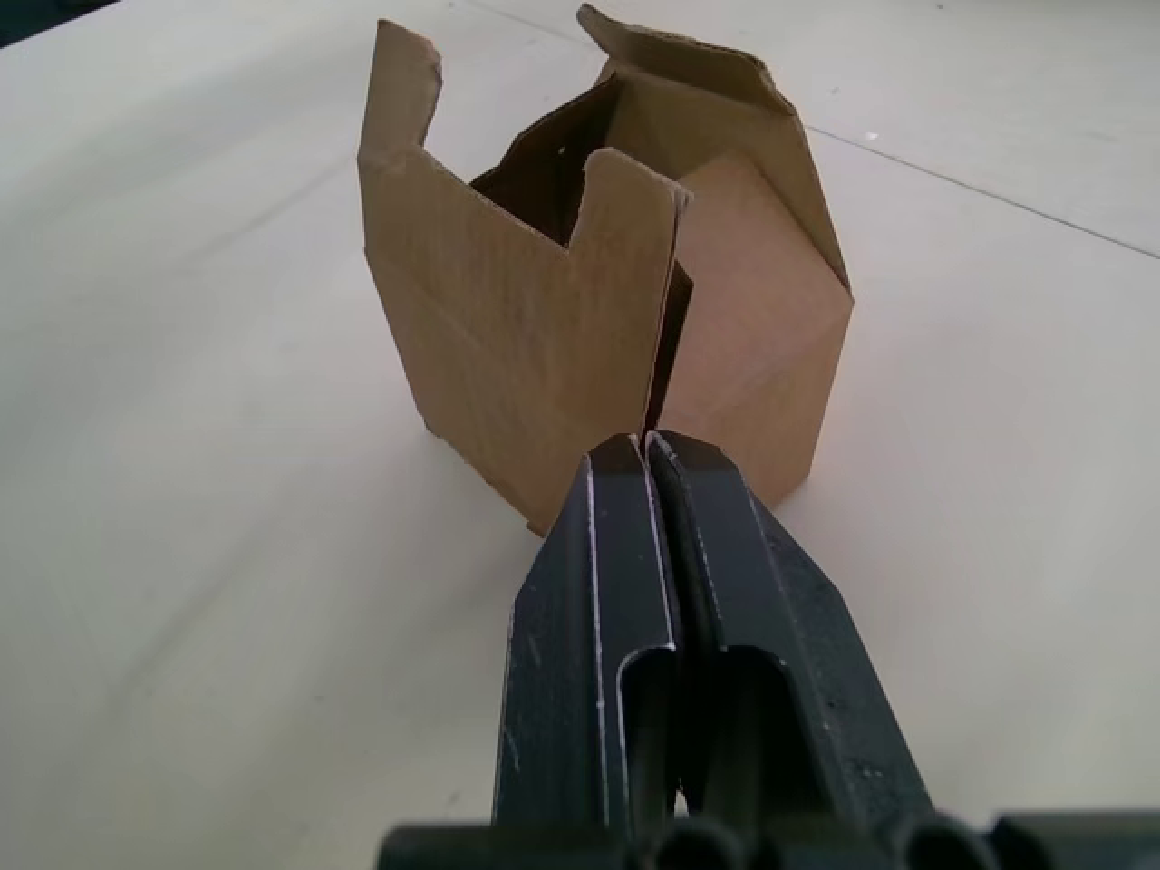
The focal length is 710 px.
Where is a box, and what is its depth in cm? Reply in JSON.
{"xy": [638, 276], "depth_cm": 10.1}
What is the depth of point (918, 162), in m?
0.28
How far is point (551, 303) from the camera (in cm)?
12.3
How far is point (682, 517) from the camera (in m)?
0.07
